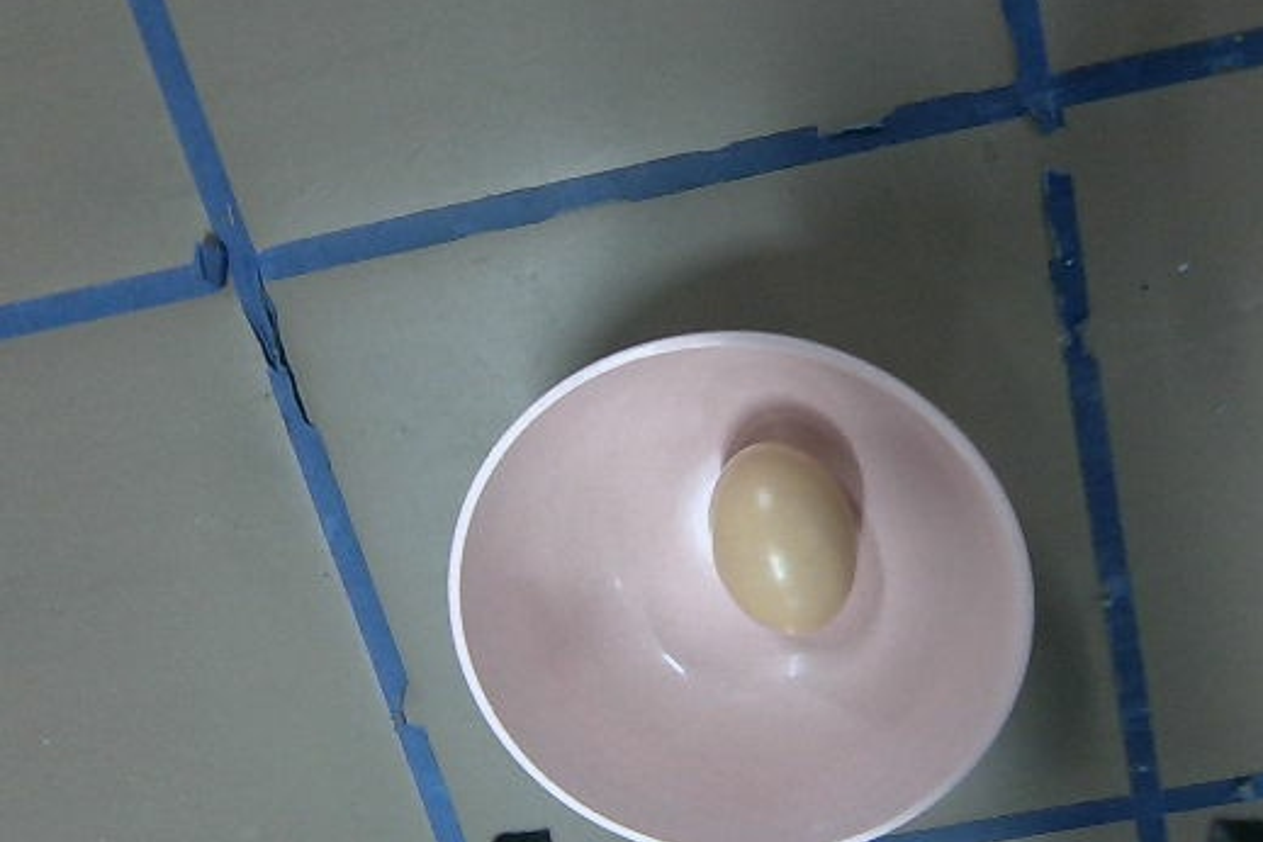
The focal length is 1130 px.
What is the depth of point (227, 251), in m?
0.33
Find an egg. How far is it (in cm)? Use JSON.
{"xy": [782, 517], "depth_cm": 31.5}
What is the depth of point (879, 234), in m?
0.32
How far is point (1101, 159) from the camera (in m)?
0.32
